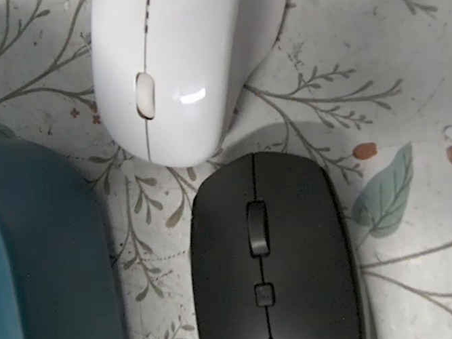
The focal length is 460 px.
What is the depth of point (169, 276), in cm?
18.8
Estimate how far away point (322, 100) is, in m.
0.170
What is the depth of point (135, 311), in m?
0.192
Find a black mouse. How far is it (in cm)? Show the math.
Pixel: (283, 319)
Edge pixels: (196, 322), (363, 286)
Span in pixels = √((363 − 196)² + (322 − 286)²) = 171 px
True span ≈ 5.8 cm
Distance from the camera = focal length × true span / span in pixels = 460 × 5.8 / 171 = 15.6 cm
